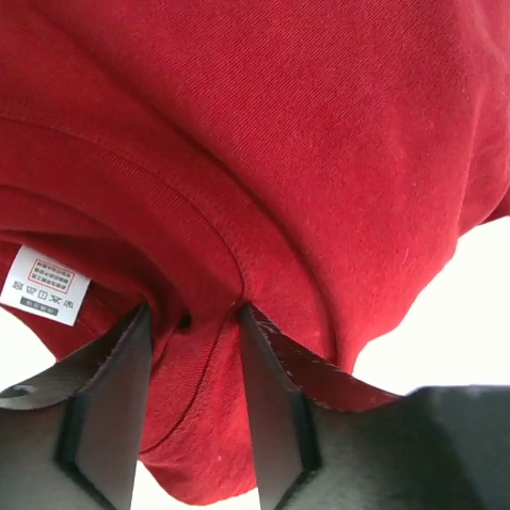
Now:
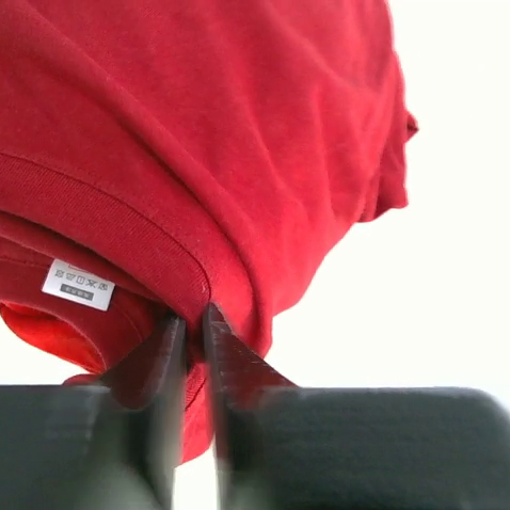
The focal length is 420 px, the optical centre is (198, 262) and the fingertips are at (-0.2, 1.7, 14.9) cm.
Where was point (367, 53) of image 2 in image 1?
out of view
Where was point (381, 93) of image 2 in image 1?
out of view
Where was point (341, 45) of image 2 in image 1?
[505, 9]
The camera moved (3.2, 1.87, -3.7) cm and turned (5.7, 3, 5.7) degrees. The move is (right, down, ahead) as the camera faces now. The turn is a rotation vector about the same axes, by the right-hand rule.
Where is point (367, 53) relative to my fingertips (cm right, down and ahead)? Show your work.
Same point in image 1: out of view, so can't triangulate
Depth ≈ 25.0 cm
Right of the camera ≈ 10.2 cm
Down from the camera ≈ -12.6 cm
From the fingertips = (right, down, depth) - fingertips = (10.2, -12.6, 25.0) - (-0.2, 1.7, 14.9) = (10.4, -14.3, 10.1) cm
Between the fingers? no
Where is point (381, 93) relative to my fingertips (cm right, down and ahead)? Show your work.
Same point in image 1: out of view, so can't triangulate
Depth ≈ 24.9 cm
Right of the camera ≈ 11.0 cm
Down from the camera ≈ -10.2 cm
From the fingertips = (right, down, depth) - fingertips = (11.0, -10.2, 24.9) - (-0.2, 1.7, 14.9) = (11.2, -11.9, 10.0) cm
Between the fingers? no
